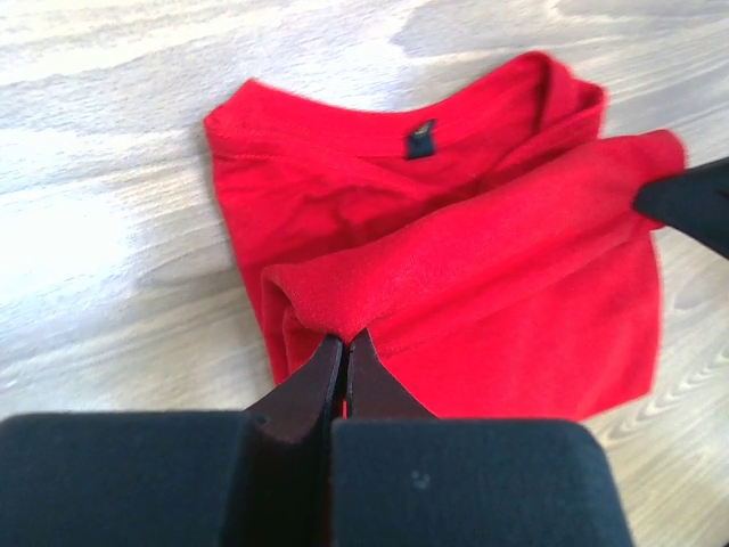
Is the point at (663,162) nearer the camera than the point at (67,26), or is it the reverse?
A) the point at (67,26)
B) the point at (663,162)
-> A) the point at (67,26)
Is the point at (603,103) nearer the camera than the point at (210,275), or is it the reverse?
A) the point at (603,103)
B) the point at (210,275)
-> B) the point at (210,275)
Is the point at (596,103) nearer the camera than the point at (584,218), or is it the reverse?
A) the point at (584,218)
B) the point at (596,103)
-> A) the point at (584,218)
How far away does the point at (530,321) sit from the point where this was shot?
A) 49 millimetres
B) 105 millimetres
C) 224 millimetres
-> C) 224 millimetres
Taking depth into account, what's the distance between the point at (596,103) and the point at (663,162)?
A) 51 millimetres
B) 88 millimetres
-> A) 51 millimetres
